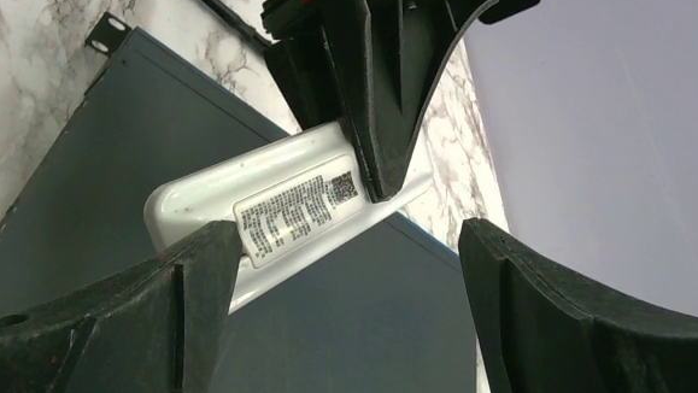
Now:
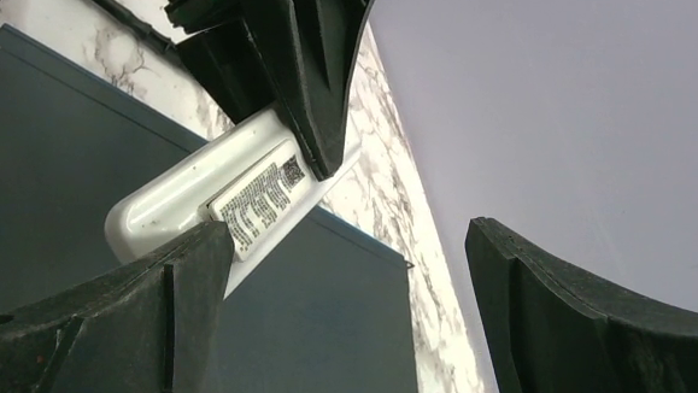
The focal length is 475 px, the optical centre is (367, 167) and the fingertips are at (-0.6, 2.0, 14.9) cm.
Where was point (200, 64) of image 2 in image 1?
[281, 69]
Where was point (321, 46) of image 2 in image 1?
[398, 65]
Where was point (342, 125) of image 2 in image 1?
[409, 149]
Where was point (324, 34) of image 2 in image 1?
[404, 53]
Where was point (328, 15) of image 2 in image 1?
[413, 35]
